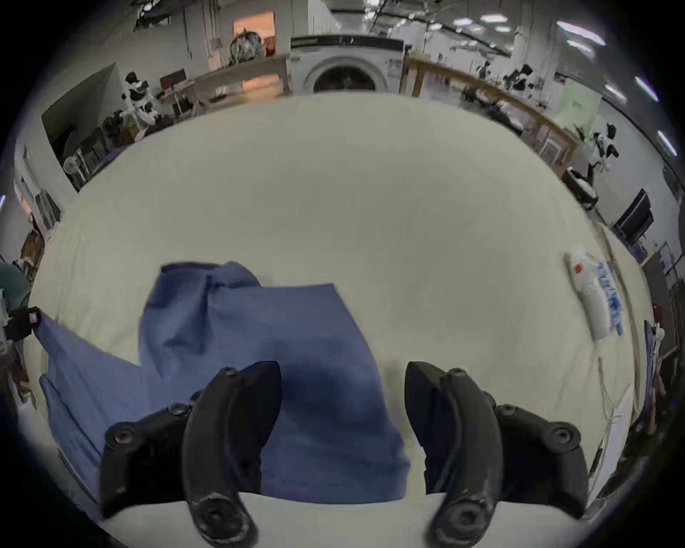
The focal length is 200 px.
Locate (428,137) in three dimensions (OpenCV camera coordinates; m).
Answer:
(0.163, -0.258, 0.305)

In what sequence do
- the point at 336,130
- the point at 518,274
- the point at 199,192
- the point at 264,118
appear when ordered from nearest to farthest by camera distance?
the point at 518,274
the point at 199,192
the point at 336,130
the point at 264,118

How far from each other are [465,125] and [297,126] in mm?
448

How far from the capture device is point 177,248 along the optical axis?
175mm

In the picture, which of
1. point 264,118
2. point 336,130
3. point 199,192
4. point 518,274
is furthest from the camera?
point 264,118

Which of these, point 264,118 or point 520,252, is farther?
point 264,118

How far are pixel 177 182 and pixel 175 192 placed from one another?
3.4 centimetres

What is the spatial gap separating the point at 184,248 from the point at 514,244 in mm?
380

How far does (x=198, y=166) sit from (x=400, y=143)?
13.59 inches

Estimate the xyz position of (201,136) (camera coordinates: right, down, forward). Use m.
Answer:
(-0.343, -0.334, 0.339)

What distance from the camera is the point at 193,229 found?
0.613ft

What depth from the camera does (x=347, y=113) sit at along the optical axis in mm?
357

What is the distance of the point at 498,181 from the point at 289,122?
407mm

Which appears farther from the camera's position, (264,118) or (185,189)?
(264,118)

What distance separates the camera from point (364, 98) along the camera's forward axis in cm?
45.1

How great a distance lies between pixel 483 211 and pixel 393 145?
0.17m

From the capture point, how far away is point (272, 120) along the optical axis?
0.34 m

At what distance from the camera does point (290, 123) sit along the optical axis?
326 millimetres

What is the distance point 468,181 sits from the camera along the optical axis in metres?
0.24

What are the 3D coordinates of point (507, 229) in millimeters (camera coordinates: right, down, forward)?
(209, -56, 197)

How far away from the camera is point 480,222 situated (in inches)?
7.75

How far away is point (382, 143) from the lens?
275mm

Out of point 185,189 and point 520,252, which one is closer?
point 520,252
